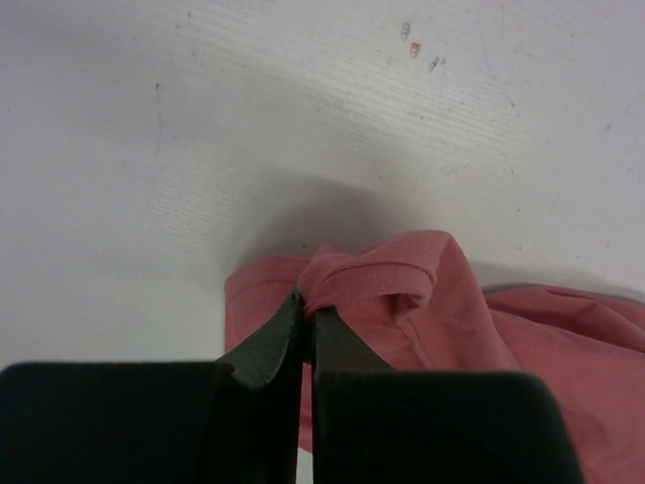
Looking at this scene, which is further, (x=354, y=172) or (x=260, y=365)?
(x=354, y=172)

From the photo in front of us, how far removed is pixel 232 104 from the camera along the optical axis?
8.60 inches

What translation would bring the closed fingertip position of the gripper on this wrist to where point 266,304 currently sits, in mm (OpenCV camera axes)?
(-27, 9, 72)

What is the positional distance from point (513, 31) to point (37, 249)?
30.8cm

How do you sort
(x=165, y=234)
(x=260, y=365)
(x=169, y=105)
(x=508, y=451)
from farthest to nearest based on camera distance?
1. (x=165, y=234)
2. (x=169, y=105)
3. (x=260, y=365)
4. (x=508, y=451)

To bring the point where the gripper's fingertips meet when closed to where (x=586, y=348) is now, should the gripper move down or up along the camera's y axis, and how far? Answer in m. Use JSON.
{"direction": "down", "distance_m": 0.041}

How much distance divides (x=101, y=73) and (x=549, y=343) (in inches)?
12.13

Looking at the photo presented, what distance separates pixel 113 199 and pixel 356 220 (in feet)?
0.482

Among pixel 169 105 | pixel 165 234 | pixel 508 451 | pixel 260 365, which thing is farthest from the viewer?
pixel 165 234

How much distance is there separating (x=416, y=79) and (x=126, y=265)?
20.9cm

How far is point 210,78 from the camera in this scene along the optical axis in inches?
8.38

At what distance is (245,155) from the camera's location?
229 mm

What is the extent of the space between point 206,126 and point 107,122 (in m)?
0.054

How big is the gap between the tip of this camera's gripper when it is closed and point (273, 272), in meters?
0.087

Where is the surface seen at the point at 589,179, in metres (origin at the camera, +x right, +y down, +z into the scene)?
(0.169, -0.042, 0.253)

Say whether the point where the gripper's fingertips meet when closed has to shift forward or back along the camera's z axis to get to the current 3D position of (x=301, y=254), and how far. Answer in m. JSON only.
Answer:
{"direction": "forward", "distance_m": 0.106}

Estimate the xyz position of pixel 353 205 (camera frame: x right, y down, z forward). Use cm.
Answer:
(1.5, -2.5, 24.6)

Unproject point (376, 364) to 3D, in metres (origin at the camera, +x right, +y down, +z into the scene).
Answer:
(0.009, 0.024, 0.078)

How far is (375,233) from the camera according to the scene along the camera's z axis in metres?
0.254

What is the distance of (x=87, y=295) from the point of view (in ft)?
0.827

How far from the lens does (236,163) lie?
23.0 cm

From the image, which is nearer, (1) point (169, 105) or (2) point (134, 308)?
(1) point (169, 105)

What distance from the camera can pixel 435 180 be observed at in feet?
0.802

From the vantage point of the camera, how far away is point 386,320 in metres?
0.206

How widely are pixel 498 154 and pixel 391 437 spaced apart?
245 millimetres

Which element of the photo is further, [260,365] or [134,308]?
[134,308]

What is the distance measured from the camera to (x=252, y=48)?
209 mm
